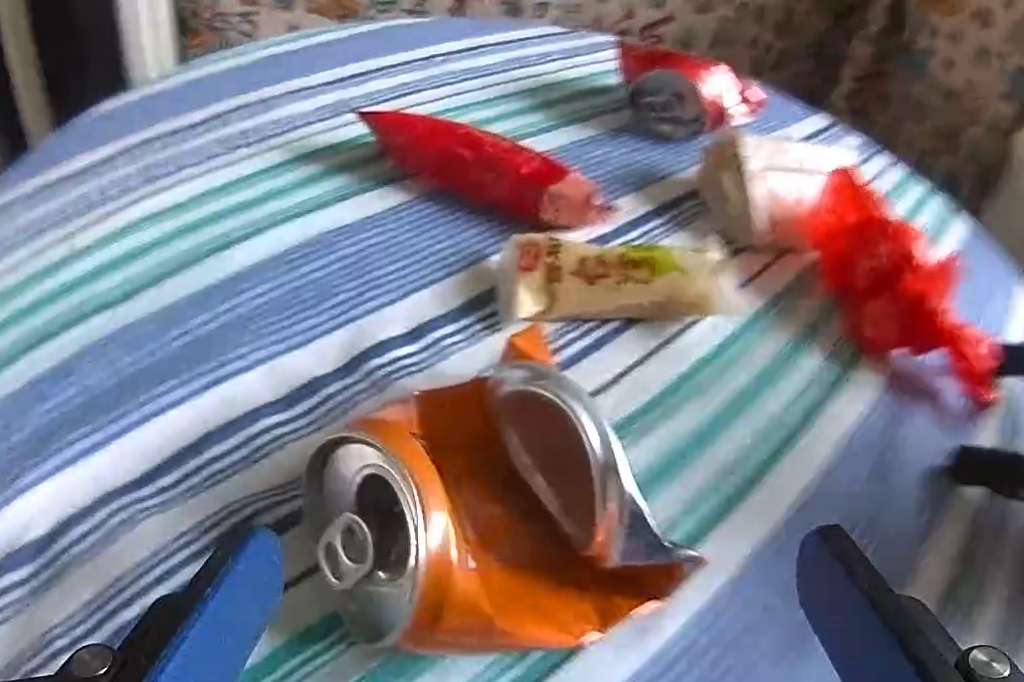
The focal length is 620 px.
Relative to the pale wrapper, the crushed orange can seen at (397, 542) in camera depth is closer.
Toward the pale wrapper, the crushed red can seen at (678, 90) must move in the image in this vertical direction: down.
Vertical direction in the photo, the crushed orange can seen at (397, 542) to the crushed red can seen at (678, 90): up.
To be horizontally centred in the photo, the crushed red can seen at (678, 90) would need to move left.
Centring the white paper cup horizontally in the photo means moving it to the left.
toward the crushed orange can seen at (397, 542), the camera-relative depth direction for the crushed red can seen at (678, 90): closer
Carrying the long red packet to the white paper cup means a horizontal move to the right in the frame.
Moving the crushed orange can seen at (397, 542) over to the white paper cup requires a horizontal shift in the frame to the right.
